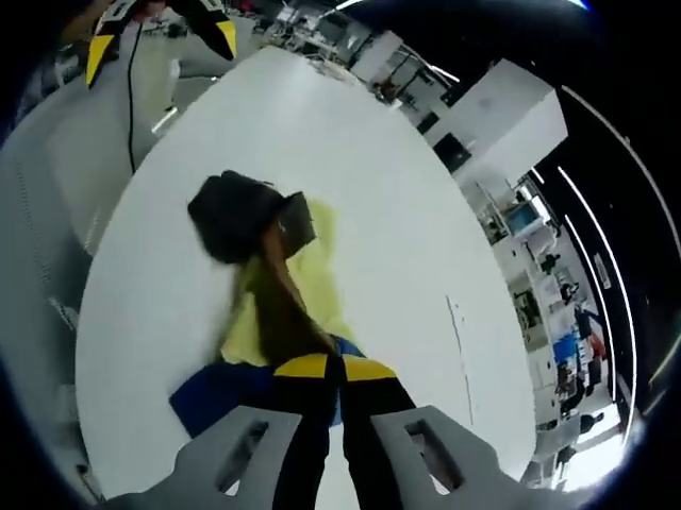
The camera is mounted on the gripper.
How far from the camera would you say the template near (319, 255) is? Answer in a sentence.
Answer: The estimated depth of the template near (319, 255) from the camera is 24.3 centimetres.
I want to know how far the cloth near (208, 398) is from the camera. Tell me briefly.
Answer: The cloth near (208, 398) sits 13.4 centimetres from the camera.
Of the point at (516, 175) and the point at (175, 248), which has the smaller depth? Answer in a sentence.
Answer: Of the point at (516, 175) and the point at (175, 248), nearest the camera position is the point at (175, 248).
Is the point at (199, 317) at a shallower depth than the point at (349, 143)? (yes/no)
Answer: yes
Find the distance between the point at (414, 177) and the camera. Answer in a sentence.
Answer: The camera sees the point at (414, 177) at a depth of 68.4 centimetres.
What is the depth value of the point at (466, 100)? Answer in a sentence.
Answer: Measured from the camera, the point at (466, 100) is 217.8 centimetres away.
Can you tell how far the point at (226, 80) is from the camera? Answer in a sentence.
Answer: Seen from the camera, the point at (226, 80) lies at a depth of 42.7 centimetres.
